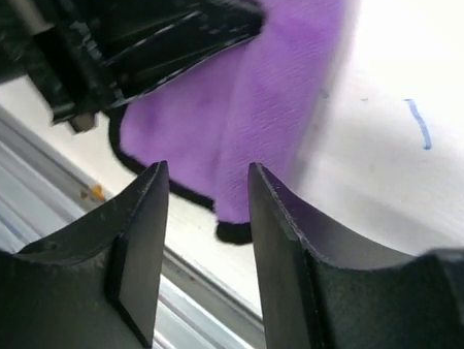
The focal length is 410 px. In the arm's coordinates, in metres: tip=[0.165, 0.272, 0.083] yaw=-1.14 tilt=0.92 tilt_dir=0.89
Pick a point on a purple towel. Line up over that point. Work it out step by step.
Purple towel: pixel (238, 112)
Going straight down, the gripper lands at: (263, 153)
Gap right in the picture ≈ -0.012 m
Gap up in the picture ≈ 0.020 m
Picture right, in the arm's axes = (cos(yaw), sin(yaw)) = (cos(-1.14), sin(-1.14)) = (0.418, -0.909)
Picture up, in the arm's axes = (-sin(yaw), cos(yaw)) = (0.909, 0.418)
Move = gap right · picture right + gap up · picture up = -0.012 · (0.418, -0.909) + 0.020 · (0.909, 0.418) = (0.013, 0.019) m
Goal = tip + move = (0.165, 0.272) + (0.013, 0.019) = (0.178, 0.291) m
Length of the move = √(0.013² + 0.019²) = 0.023 m
Lined up to begin with (within 0.02 m)? 0.023 ≥ 0.02, so no
